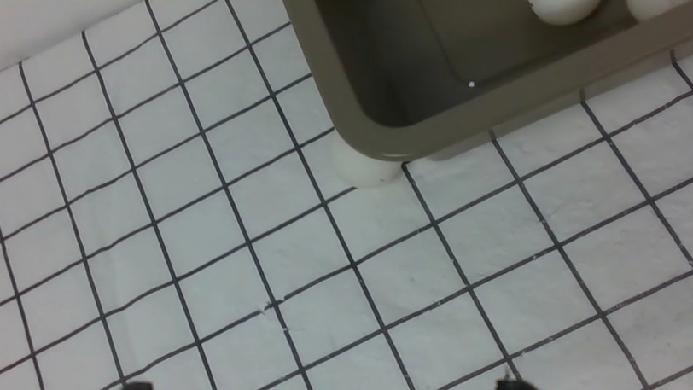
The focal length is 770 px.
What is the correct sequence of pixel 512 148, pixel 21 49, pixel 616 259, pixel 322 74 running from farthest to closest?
pixel 21 49, pixel 512 148, pixel 616 259, pixel 322 74

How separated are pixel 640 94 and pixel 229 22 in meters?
0.24

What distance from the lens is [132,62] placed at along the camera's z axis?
1.604 ft

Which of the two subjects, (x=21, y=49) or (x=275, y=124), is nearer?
(x=275, y=124)

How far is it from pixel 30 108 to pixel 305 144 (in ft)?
0.63

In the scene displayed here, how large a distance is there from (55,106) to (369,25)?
20.6cm

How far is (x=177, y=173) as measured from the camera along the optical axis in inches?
17.79

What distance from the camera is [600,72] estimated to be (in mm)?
314

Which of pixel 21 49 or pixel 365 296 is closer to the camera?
pixel 365 296

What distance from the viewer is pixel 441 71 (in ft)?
1.42

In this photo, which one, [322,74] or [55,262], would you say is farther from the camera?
[55,262]

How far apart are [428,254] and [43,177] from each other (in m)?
0.25

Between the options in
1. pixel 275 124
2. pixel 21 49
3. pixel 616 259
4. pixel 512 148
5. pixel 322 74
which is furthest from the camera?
pixel 21 49

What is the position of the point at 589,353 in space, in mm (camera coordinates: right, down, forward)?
(113, 74, 363)

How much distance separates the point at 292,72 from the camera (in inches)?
18.04

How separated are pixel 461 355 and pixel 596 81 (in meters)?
0.14

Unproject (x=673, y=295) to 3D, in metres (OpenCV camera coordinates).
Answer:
(0.151, 0.047, 0.364)

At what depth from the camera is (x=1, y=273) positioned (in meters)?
0.46

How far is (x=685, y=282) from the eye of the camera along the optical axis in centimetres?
36.5

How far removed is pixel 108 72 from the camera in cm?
49.2

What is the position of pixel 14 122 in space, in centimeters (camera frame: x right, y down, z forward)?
(-21.5, -4.7, 49.4)

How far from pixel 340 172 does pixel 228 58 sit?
110 mm

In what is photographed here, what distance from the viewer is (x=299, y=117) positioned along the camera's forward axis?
447mm
